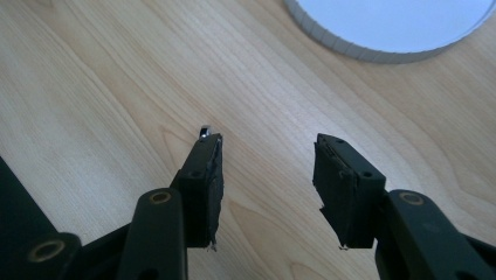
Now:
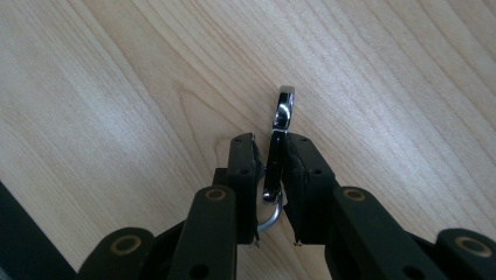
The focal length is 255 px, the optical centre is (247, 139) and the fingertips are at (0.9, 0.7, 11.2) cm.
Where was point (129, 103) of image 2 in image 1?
[130, 141]
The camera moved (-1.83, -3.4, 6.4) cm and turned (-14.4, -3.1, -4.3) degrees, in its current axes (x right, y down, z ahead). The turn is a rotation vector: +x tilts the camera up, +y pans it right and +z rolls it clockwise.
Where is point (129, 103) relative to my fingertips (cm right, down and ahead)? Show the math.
Same point in image 1: (130, 141)
Lens distortion: small
Corrected for the turn = (130, 141) rotated by (14.4, 3.1, 4.3) degrees = (145, 68)
Shift in y = 68 - 103 = -35 px
Pixels from centre = 68 - 139 = -71 px
Depth = (focal length * move down - pixels from centre * move ahead) / shift = (255 * (-3.4) - (-71) * 6.4) / (-35) = (-867 - (-454.4)) / (-35) = -412.6 / (-35) = 11.8 cm
Right of the camera = (x - centre x) * depth / focal length = (129 - 247) * 11.8 / 255 = -5.5 cm
Down from the camera = (y - centre y) * depth / focal length = (103 - 139) * 11.8 / 255 = -1.7 cm
Offset = (right, down, depth) - fingertips = (-5.5, -1.7, 11.8) - (0.9, 0.7, 11.2) = (-6.4, -2.4, 0.6) cm
If I closed now, would that point be between the fingertips? no
